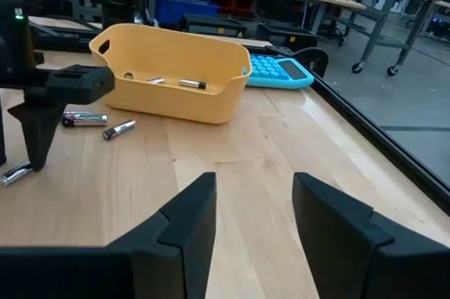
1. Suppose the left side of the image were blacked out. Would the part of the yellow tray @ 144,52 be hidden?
Yes.
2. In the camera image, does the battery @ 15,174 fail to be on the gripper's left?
No.
